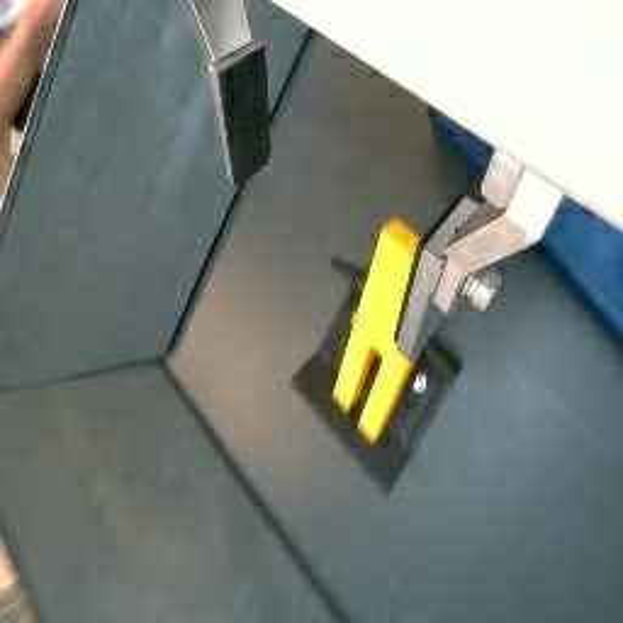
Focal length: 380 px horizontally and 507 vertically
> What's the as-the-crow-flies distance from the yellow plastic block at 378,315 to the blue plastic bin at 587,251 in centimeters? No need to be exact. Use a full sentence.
As the crow flies, the yellow plastic block at 378,315 to the blue plastic bin at 587,251 is 15cm.
